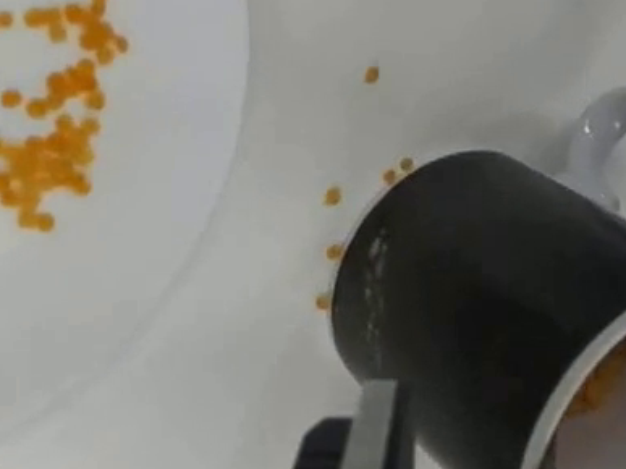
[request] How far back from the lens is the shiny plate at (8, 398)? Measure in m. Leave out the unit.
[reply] 0.274
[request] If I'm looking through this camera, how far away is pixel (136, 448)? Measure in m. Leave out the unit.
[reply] 0.313
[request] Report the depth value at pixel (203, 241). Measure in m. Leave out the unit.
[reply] 0.298
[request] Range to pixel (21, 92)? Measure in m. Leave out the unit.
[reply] 0.258
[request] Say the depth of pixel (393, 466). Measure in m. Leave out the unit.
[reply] 0.132
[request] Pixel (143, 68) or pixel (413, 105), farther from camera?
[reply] pixel (413, 105)
